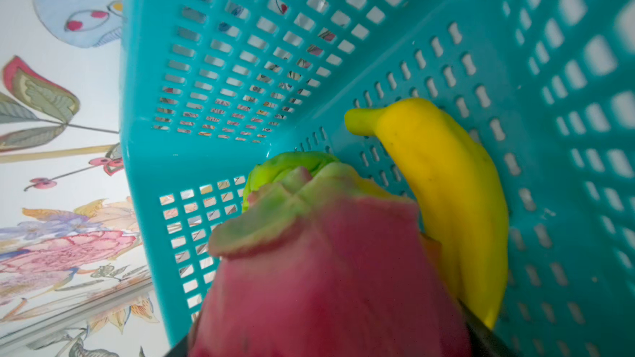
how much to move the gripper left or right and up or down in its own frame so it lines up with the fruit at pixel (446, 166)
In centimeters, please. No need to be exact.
You'd move 5 centimeters right and 5 centimeters up.
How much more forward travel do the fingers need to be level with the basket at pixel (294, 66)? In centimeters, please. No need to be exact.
Estimated 9 centimeters.
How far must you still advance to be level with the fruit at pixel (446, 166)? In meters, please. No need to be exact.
Roughly 0.03 meters ahead of the tips.
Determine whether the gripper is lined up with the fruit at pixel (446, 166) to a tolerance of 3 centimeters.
no
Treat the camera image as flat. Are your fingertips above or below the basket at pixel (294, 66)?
In the camera image, the fingertips are below the basket at pixel (294, 66).
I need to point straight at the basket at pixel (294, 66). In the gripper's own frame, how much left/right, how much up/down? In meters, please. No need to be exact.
You'd move 0.02 meters left and 0.08 meters up.
